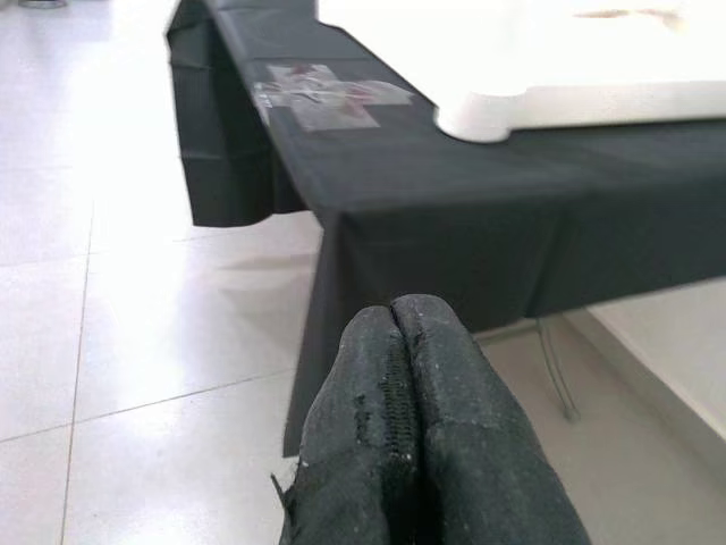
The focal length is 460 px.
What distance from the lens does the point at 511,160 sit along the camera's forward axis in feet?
1.05

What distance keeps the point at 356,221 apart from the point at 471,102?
0.14m

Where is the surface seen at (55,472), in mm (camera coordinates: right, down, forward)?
(-549, 354, 808)

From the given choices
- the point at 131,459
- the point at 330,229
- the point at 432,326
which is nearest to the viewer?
the point at 432,326

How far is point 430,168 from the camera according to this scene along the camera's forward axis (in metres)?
0.30

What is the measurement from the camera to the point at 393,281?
0.29 m

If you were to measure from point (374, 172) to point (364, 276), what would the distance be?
2.68 inches

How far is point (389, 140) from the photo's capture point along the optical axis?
1.089ft

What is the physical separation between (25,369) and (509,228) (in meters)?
1.06

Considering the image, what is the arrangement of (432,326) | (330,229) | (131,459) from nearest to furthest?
1. (432,326)
2. (330,229)
3. (131,459)

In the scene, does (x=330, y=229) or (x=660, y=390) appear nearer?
(x=330, y=229)

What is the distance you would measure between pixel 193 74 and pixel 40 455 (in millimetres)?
749

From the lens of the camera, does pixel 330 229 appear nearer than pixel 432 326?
No

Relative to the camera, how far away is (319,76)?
0.42 meters

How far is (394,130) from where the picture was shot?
0.34m

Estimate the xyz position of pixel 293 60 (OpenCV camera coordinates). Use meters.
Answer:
(-0.073, -0.209, 0.455)

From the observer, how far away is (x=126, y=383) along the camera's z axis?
0.95m

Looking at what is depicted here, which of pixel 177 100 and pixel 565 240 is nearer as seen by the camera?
pixel 565 240

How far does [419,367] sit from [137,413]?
99.0 centimetres

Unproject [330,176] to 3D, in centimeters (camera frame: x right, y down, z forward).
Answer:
(-2.2, -5.9, 28.5)

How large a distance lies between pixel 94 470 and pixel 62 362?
276 millimetres

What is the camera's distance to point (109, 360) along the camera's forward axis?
992mm

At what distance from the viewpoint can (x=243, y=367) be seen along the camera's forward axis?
102.0 cm
